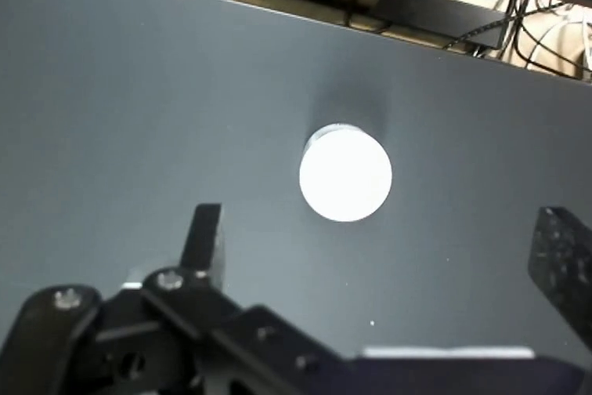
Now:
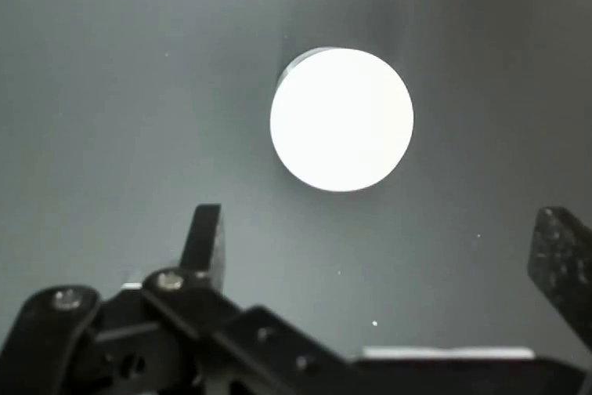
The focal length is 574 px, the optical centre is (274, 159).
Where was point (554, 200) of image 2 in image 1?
[504, 237]
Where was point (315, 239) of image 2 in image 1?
[329, 258]
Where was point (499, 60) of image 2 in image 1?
[463, 135]
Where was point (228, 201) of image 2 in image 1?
[267, 227]
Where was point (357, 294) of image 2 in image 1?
[358, 301]
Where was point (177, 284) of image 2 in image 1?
on the gripper
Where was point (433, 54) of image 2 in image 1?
[416, 129]
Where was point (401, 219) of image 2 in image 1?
[392, 247]
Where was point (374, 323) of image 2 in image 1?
[371, 324]
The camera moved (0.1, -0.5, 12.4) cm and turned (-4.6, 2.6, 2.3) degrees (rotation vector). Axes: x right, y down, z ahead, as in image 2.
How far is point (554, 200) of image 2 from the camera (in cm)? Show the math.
In image 1: (504, 237)
Lens distortion: small
Without the rotation = (504, 237) rotated by (4.6, -2.6, -2.3) degrees = (475, 181)
Parallax in x = 475 − 554 = -79 px
Pixels from centre = 475 − 274 = 201 px
Depth = (focal length × move right − pixels from centre × move ahead) / parallax = (574 × 0.1 − 201 × 12.4) / (-79) = (57.4 − 2492.4) / (-79) = -2435 / (-79) = 30.8 cm
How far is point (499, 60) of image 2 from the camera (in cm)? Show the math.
In image 1: (463, 135)
Lens distortion: small
Without the rotation = (463, 135) rotated by (4.6, -2.6, -2.3) degrees = (434, 82)
Parallax in x = 434 − 499 = -65 px
Pixels from centre = 434 − 274 = 160 px
Depth = (focal length × move right − pixels from centre × move ahead) / parallax = (574 × 0.1 − 160 × 12.4) / (-65) = (57.4 − 1984) / (-65) = -1926.6 / (-65) = 29.6 cm
